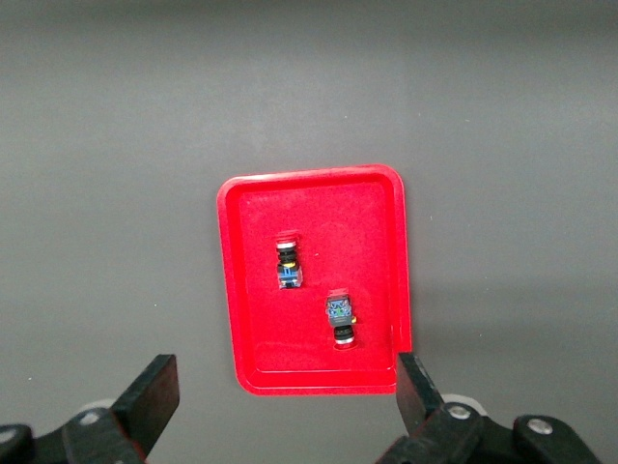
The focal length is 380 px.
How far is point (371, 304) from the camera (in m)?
0.562
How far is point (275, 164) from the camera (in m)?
0.552
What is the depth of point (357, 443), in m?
0.591
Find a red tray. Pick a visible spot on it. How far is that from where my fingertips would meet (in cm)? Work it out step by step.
Where the fingertips would meet: at (288, 377), depth ≈ 16.4 cm
Red tray: at (344, 213), depth ≈ 54.9 cm
Forward = object depth − fingertip depth = 54.9 − 16.4 = 38.5 cm
Right of the fingertips ≈ 5.7 cm
Down from the fingertips ≈ -9.6 cm
Total distance = √(forward² + right² + down²) = √(38.5² + 5.7² + (-9.6)²) = 40.1 cm
